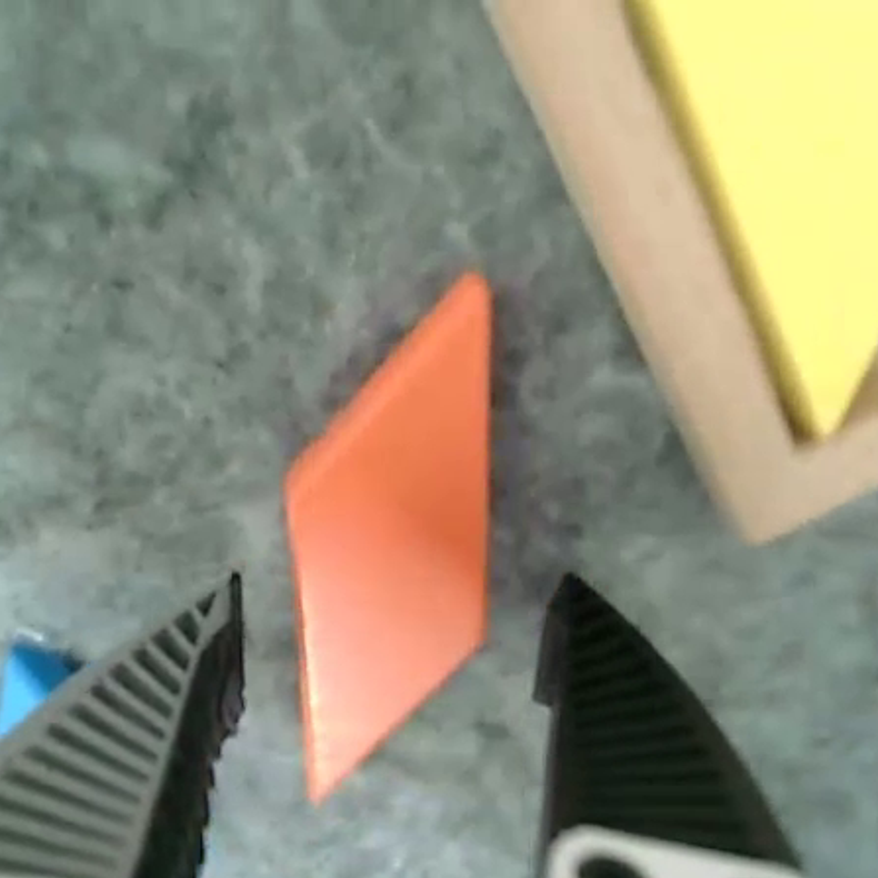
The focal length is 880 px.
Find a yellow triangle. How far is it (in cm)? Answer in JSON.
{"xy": [823, 109], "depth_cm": 9.7}
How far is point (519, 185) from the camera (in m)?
0.105
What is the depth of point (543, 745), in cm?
13.8
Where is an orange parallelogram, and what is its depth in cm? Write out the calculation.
Location: (387, 495)
Edge pixels: (289, 535), (485, 538)
Span in pixels = sqrt((485 - 289)**2 + (538 - 535)**2) = 196 px
True span ~ 2.6 cm
Depth = focal length * true span / span in pixels = 880 * 2.6 / 196 = 11.7 cm
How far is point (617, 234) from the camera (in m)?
0.105
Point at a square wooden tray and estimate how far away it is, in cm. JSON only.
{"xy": [574, 57], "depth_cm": 9.7}
